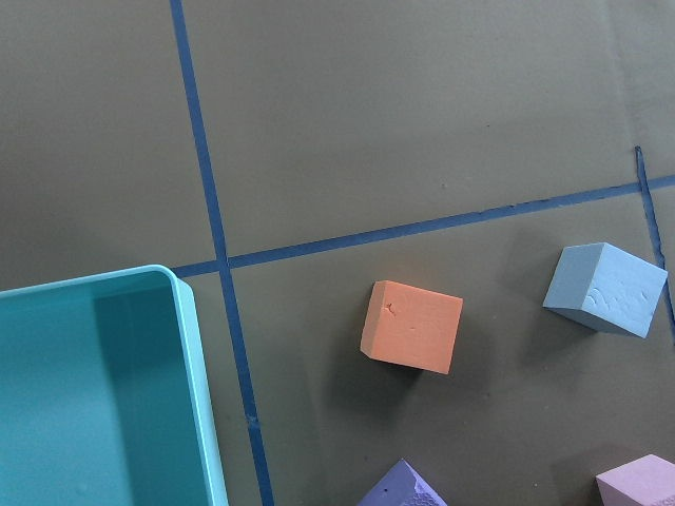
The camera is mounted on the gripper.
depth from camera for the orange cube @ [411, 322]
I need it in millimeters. 375 mm
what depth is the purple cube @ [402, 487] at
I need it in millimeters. 385 mm
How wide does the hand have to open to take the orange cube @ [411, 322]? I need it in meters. 0.07 m
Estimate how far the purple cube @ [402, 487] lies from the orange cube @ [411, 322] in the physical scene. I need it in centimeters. 13 cm
